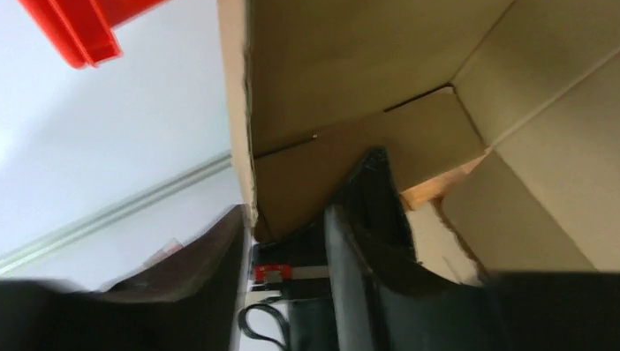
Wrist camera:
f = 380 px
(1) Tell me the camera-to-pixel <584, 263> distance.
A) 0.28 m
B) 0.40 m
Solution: A) 0.28 m
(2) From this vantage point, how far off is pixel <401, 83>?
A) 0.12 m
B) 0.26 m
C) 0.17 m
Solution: B) 0.26 m
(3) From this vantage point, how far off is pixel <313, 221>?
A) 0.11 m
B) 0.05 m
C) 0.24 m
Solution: C) 0.24 m
